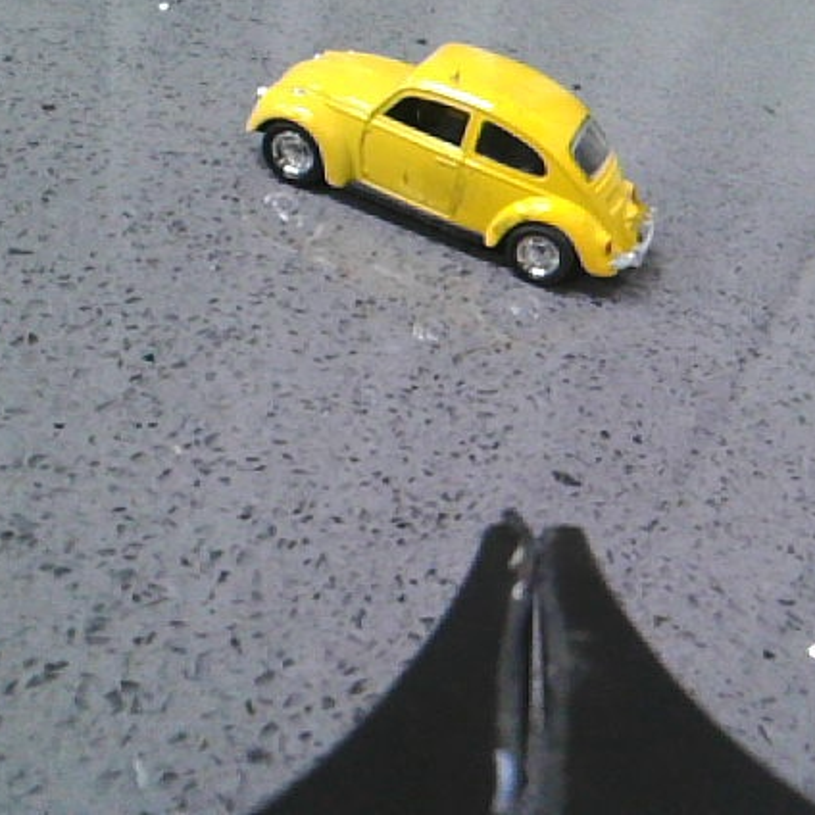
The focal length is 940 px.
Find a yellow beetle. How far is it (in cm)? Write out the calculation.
Position in the image: (466, 137)
Opposite edges: (285, 73), (653, 225)
Apparent size = √((653 − 285)² + (225 − 73)²) = 398 px
True size ≈ 10.6 cm
Distance = focal length × true size ÷ apparent size = 940 × 10.6 ÷ 398 = 25.0 cm
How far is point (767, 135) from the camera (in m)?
0.380
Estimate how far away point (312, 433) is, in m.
0.185
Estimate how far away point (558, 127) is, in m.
0.235
